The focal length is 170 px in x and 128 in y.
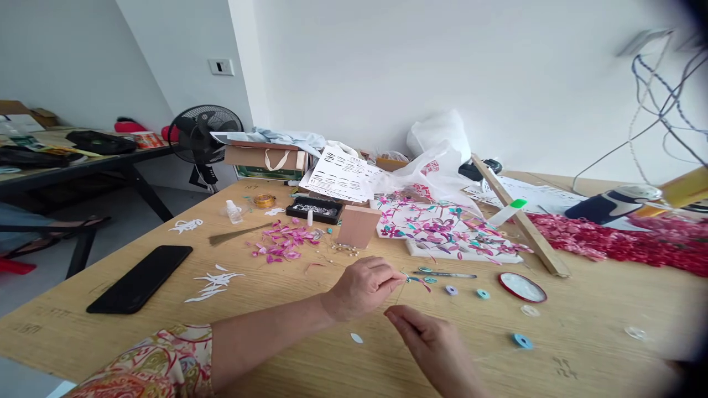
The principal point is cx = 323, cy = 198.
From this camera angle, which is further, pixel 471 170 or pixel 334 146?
pixel 471 170

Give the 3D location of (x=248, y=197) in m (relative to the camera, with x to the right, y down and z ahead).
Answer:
(-0.271, -0.006, 0.627)

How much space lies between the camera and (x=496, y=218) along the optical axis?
0.521 metres

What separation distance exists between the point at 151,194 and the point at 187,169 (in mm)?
344

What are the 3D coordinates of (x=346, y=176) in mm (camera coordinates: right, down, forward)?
(92, -115, 681)

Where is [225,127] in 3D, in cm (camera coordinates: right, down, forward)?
(-52.2, -50.2, 92.1)

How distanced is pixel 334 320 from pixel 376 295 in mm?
64

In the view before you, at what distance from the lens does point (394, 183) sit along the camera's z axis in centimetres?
62.2

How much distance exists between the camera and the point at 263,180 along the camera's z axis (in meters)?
0.766

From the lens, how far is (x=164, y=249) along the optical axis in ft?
1.300

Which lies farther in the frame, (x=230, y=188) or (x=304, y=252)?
(x=230, y=188)

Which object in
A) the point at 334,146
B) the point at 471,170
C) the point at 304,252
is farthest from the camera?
the point at 471,170

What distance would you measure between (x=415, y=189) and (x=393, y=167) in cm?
17.3

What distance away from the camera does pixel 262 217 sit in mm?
522

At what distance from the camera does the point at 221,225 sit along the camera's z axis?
1.610 ft

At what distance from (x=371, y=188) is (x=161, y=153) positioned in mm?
1128

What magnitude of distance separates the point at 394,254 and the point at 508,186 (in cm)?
86.3

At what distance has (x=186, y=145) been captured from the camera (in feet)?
3.025

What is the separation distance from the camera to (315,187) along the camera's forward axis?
1.888 feet

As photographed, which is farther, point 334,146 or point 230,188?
point 334,146

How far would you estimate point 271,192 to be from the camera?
0.672 meters

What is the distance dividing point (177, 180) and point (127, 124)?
0.591 m

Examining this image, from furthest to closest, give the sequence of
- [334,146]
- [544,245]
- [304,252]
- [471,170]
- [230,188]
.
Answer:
[471,170] > [334,146] > [230,188] > [544,245] > [304,252]
